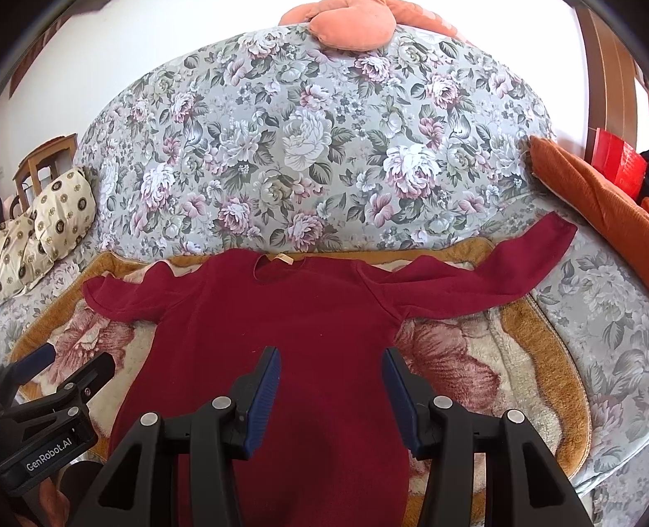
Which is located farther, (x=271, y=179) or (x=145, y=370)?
(x=271, y=179)

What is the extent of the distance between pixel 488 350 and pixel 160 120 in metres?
0.825

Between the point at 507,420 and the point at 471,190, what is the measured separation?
51.5 centimetres

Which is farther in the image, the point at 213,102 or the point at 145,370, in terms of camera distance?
the point at 213,102

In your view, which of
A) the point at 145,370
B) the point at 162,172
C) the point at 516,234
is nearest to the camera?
the point at 145,370

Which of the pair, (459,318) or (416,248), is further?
(416,248)

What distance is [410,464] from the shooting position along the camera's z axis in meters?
0.171

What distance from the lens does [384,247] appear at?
1.697ft

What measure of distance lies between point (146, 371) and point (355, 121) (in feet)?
1.889

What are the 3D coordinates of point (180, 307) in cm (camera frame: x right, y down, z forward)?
(-23.2, 6.5, 35.8)

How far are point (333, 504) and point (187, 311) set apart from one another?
1.074 ft

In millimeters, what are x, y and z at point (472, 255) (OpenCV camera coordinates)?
(284, -21, 434)

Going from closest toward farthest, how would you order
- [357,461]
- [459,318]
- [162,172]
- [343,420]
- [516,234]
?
[357,461] → [343,420] → [459,318] → [516,234] → [162,172]

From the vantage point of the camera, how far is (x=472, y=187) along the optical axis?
0.457m

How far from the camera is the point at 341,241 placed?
0.524 metres

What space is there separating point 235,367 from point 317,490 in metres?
0.170

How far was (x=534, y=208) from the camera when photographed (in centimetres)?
38.8

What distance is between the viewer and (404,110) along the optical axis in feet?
1.481

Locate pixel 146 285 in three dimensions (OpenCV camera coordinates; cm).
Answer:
(-32.4, 3.1, 38.0)

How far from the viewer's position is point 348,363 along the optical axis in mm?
270

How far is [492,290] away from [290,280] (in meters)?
0.329

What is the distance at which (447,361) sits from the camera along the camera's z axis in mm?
262

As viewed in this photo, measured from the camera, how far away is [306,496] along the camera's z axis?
0.493 feet
